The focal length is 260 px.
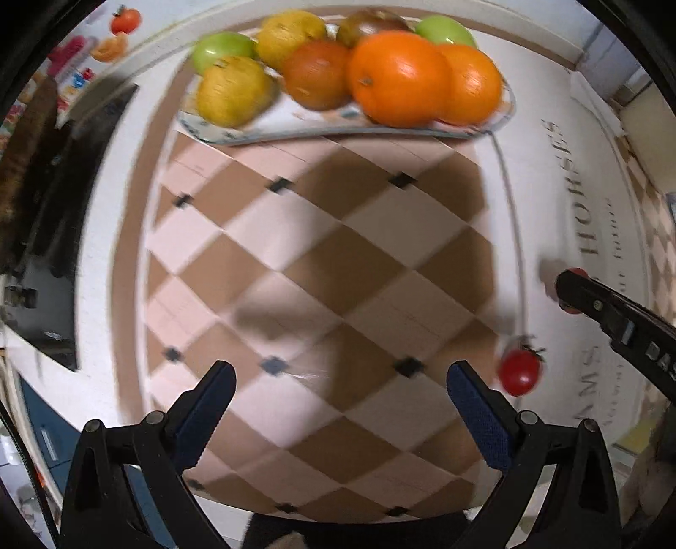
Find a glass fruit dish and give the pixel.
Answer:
[295,131]

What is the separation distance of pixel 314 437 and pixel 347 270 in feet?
0.375

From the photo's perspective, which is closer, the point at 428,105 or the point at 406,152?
the point at 428,105

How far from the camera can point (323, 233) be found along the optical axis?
0.165m

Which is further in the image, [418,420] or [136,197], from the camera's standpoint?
[136,197]

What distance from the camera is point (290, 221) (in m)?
0.167

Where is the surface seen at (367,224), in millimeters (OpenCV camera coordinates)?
(18, -40, 163)

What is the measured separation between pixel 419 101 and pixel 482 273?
115 mm

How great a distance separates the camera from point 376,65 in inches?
3.74

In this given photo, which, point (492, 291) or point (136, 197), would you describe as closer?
point (492, 291)

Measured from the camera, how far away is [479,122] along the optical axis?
0.402 ft

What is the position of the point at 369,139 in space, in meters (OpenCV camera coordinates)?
(0.022, -0.108, 0.168)

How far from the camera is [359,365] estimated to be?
15.6cm

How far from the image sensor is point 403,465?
148 mm

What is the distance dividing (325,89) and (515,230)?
6.38 inches

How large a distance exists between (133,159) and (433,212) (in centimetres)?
30.0

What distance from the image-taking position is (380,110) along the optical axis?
115 mm

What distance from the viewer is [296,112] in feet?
0.548
